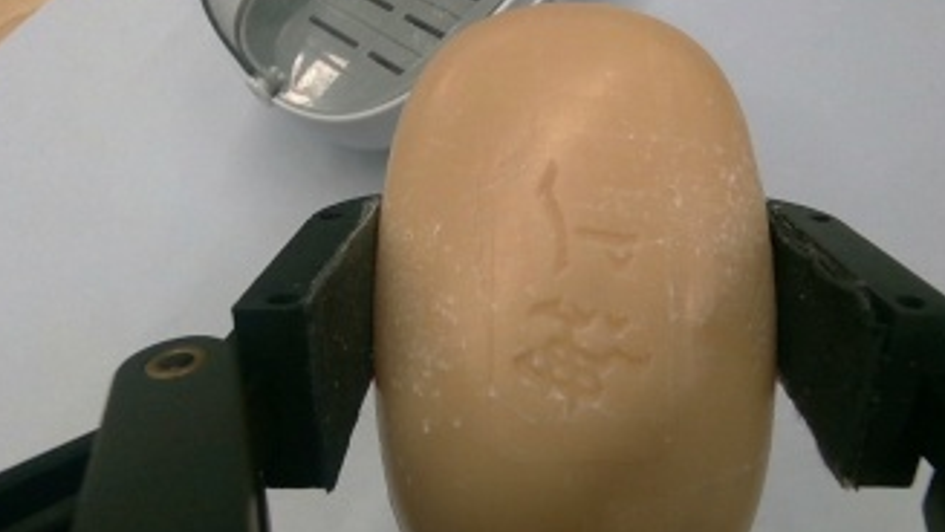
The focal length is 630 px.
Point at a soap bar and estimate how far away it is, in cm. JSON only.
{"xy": [576, 299], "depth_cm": 7.8}
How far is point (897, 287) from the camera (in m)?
0.075
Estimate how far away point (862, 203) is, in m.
0.207
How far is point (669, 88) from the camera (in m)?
0.088
